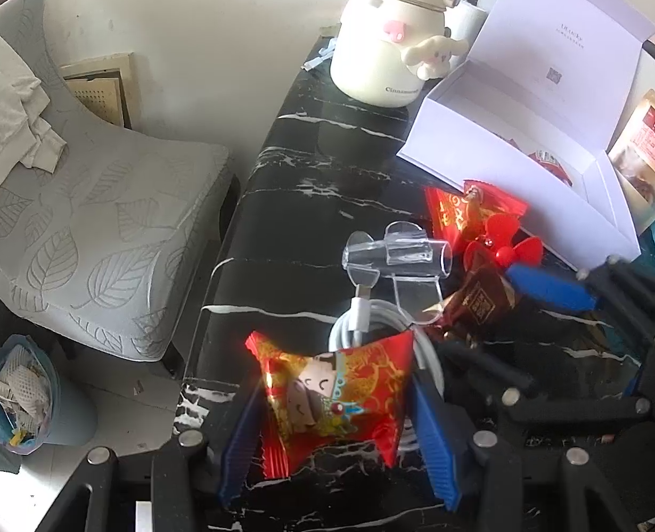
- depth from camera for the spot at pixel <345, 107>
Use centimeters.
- 29.2 cm
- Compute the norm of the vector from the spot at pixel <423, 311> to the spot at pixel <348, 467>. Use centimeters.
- 9.1 cm
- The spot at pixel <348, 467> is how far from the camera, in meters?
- 0.126 m
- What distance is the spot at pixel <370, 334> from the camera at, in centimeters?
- 16.4 cm
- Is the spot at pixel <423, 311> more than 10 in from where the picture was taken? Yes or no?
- no
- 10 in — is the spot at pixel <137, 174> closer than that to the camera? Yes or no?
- no
